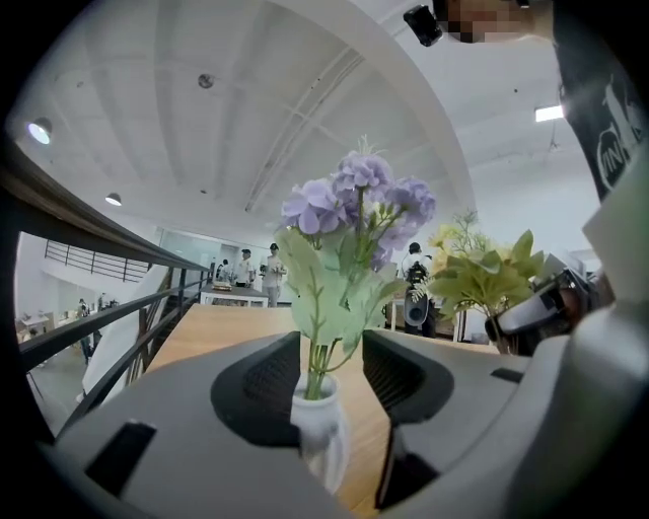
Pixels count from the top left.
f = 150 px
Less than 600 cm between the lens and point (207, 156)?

Yes

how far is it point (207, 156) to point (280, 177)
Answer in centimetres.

186.4

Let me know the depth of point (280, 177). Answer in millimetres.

3467

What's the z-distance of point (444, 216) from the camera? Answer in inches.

106.7

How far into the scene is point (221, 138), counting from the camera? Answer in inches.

87.1

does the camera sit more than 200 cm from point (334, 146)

Yes

